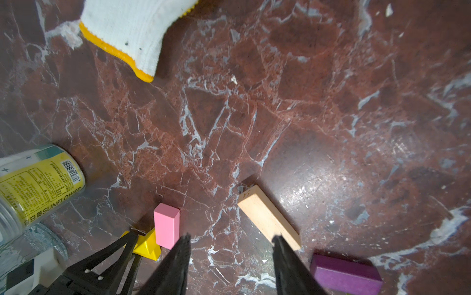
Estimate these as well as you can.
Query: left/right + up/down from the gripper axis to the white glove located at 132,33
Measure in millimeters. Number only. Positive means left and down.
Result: [80, -105]
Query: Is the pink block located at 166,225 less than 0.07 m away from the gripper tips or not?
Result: no
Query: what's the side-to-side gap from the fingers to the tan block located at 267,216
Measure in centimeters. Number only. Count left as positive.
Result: -3.6
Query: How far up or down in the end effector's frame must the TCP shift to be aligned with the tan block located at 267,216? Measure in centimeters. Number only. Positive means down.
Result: 4.4
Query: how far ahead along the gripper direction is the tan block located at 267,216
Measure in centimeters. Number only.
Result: 5.7
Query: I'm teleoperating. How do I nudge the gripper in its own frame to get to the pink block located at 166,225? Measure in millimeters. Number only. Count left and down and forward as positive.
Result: [83, 89, 85]
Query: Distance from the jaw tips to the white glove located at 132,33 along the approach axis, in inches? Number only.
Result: 3.6
